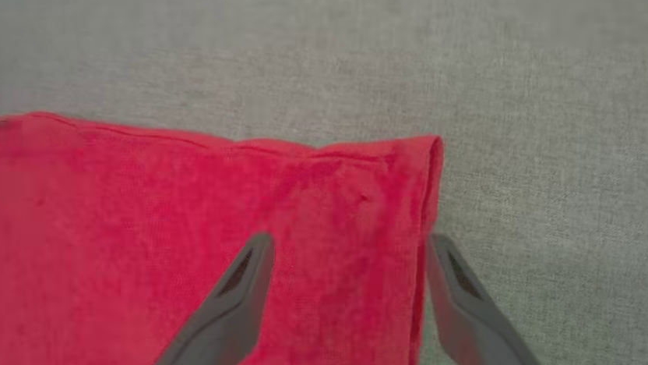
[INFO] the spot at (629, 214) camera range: 154 millimeters
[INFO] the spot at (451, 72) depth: 187 millimeters
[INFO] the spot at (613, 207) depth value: 156 millimeters
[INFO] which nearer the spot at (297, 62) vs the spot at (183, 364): the spot at (183, 364)
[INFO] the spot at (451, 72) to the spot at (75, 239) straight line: 196 millimeters
